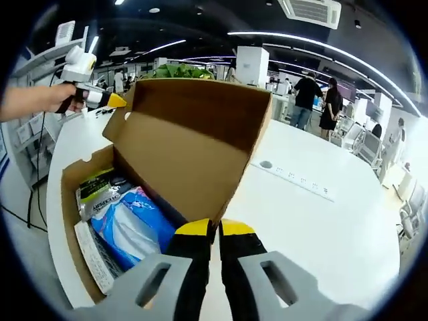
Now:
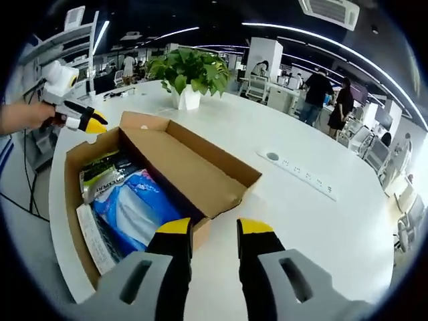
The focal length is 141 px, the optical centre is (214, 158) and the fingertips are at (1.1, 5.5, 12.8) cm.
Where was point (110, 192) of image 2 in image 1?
[106, 210]
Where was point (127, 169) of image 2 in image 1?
[122, 186]
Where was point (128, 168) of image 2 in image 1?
[123, 186]
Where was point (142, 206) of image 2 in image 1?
[139, 224]
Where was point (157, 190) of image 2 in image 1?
[152, 207]
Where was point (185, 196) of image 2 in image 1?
[180, 212]
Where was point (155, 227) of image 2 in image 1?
[153, 244]
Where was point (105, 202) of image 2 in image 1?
[102, 219]
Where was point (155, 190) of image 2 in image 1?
[150, 207]
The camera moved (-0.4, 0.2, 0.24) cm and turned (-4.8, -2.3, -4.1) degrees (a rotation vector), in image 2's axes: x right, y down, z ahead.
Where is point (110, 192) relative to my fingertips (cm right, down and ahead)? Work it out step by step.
Match in image 1: (106, 210)
Lens distortion: too large to triangulate
Depth ≈ 15.6 cm
Right of the camera ≈ -14.6 cm
Down from the camera ≈ 4.9 cm
Offset = (right, down, depth) - fingertips = (-14.6, 4.9, 15.6) - (1.1, 5.5, 12.8) = (-15.7, -0.6, 2.8) cm
If I closed now, would that point be between the fingertips? no
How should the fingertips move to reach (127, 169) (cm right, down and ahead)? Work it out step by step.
Match in image 1: (122, 186)
Lens distortion: too large to triangulate
Depth ≈ 22.1 cm
Right of the camera ≈ -15.7 cm
Down from the camera ≈ 2.1 cm
Offset = (right, down, depth) - fingertips = (-15.7, 2.1, 22.1) - (1.1, 5.5, 12.8) = (-16.8, -3.4, 9.3) cm
If I closed now, would that point be between the fingertips? no
